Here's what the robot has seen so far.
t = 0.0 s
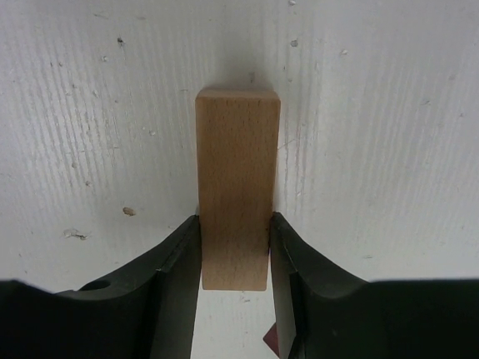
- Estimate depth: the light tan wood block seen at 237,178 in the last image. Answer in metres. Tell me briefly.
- Looks like 0.127 m.
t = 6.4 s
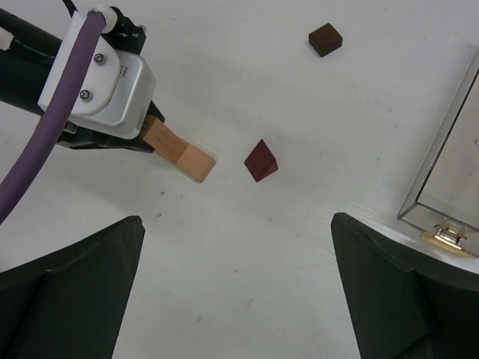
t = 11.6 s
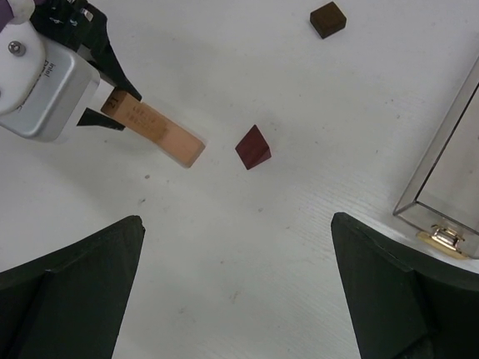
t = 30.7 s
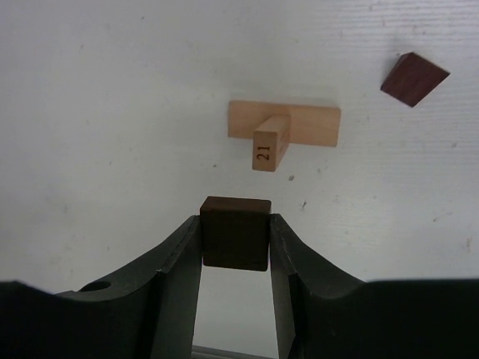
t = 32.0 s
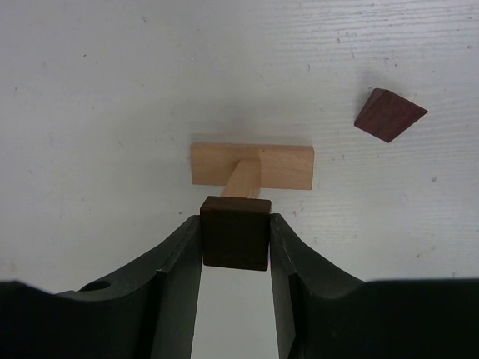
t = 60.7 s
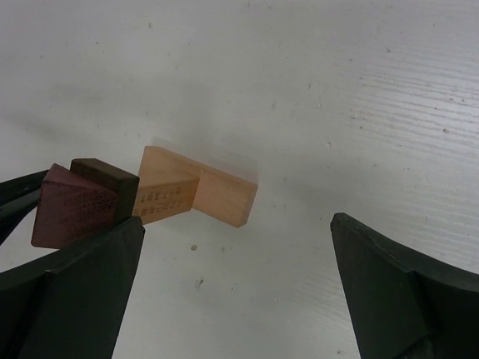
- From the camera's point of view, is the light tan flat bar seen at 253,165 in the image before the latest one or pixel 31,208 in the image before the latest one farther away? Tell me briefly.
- Pixel 31,208 in the image before the latest one is more distant.
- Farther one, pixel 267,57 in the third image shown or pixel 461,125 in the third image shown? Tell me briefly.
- I think pixel 267,57 in the third image shown.
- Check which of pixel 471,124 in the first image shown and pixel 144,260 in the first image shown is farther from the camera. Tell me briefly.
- Probably pixel 471,124 in the first image shown.
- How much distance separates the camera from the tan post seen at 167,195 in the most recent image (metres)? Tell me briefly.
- Maybe 0.197 m.
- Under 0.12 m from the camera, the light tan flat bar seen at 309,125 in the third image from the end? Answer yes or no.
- No
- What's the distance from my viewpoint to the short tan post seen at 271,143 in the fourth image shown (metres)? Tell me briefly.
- It's 0.193 m away.
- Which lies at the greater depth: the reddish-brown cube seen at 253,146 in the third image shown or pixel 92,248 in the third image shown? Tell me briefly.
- The reddish-brown cube seen at 253,146 in the third image shown.
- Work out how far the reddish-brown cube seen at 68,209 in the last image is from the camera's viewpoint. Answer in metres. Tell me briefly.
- 0.137 m, roughly.
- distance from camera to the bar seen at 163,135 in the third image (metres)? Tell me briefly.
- That's 0.347 m.
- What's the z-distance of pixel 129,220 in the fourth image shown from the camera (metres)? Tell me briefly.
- Around 0.347 m.
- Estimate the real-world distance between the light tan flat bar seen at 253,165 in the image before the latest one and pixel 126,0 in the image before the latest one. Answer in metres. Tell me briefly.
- Approximately 0.145 m.
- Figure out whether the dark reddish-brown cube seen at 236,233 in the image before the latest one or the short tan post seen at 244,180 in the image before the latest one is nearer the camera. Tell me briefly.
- The dark reddish-brown cube, it seems.
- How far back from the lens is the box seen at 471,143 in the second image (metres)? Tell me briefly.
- Close to 0.325 m.
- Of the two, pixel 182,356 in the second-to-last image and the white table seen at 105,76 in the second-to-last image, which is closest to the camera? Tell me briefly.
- Pixel 182,356 in the second-to-last image, it seems.
